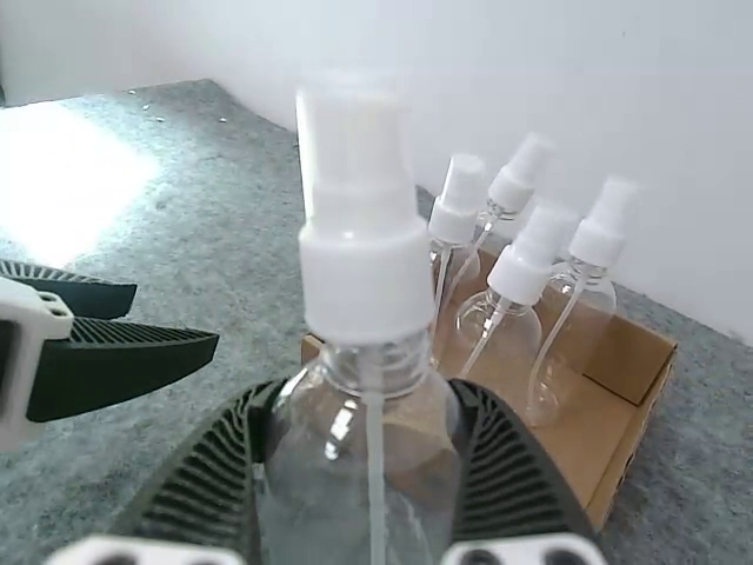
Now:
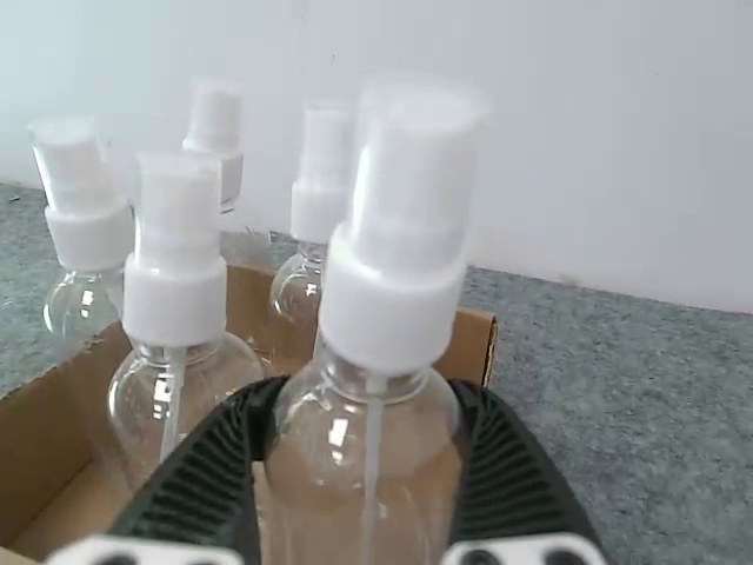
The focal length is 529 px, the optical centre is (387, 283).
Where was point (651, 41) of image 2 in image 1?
out of view
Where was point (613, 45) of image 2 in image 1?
out of view
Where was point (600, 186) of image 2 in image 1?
out of view
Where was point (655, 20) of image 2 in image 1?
out of view
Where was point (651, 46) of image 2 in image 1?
out of view
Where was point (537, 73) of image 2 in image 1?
out of view
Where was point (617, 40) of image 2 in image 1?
out of view
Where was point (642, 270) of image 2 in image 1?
out of view
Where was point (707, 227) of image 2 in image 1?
out of view
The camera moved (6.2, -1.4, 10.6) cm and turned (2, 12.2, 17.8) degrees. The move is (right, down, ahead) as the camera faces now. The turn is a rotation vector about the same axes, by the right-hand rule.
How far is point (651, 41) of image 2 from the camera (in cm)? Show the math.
In image 1: out of view, so can't triangulate
Estimated depth ≈ 30.8 cm
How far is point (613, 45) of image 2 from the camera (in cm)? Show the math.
In image 1: out of view, so can't triangulate
Estimated depth ≈ 31.4 cm
